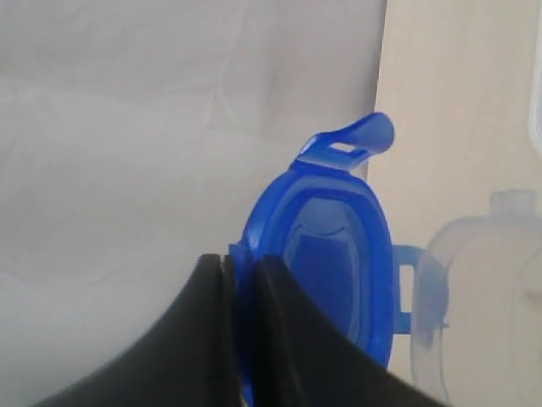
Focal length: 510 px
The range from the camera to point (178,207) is 52.5 centimeters.
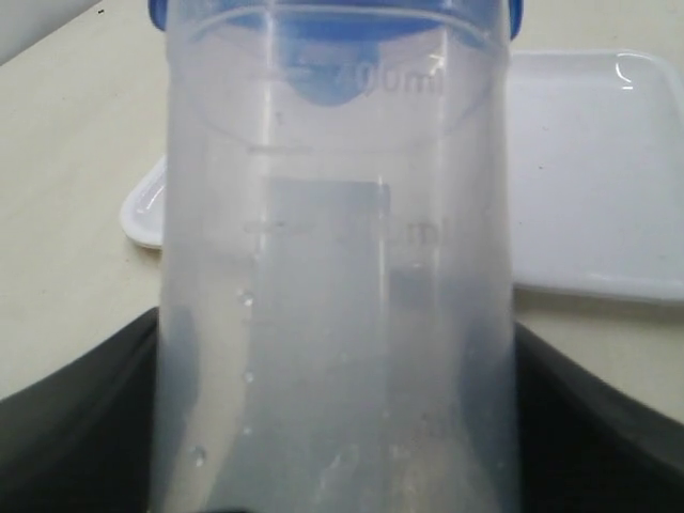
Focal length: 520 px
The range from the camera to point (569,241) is 21.5 centimeters.
